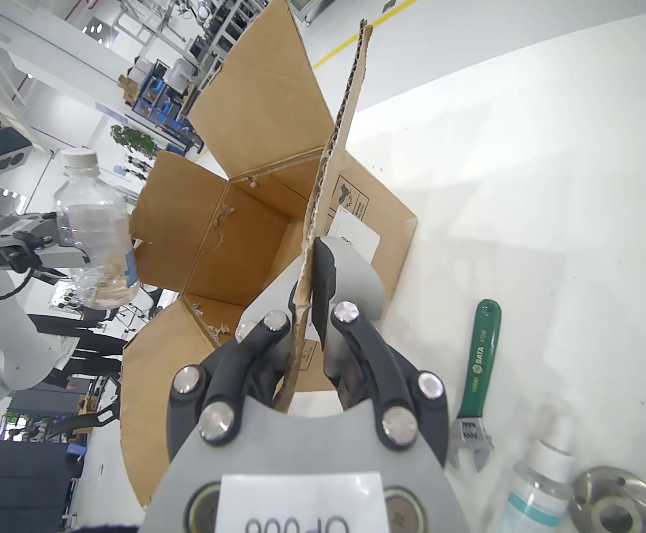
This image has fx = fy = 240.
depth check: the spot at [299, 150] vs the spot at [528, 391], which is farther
The spot at [299, 150]

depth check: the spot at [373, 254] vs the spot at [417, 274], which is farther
The spot at [417, 274]

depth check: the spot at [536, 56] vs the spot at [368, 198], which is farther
The spot at [536, 56]

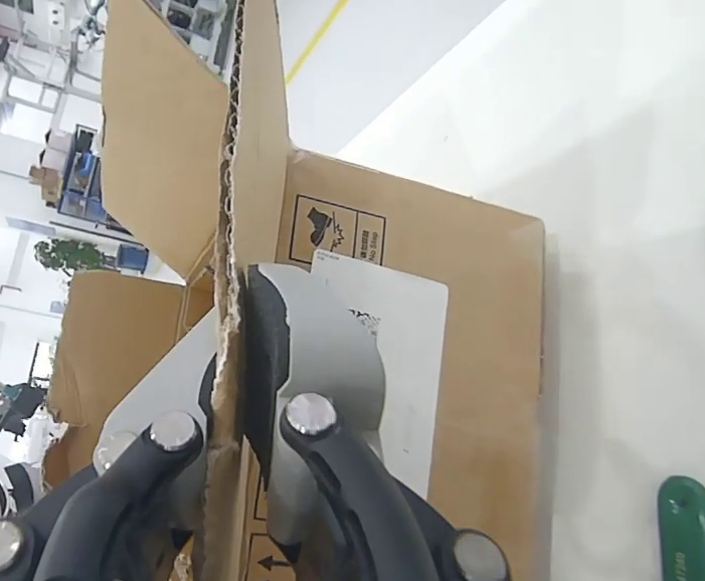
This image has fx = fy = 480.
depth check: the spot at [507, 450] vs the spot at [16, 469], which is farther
The spot at [16, 469]

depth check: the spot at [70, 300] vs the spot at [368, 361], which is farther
The spot at [70, 300]

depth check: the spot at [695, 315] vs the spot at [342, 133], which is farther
The spot at [342, 133]

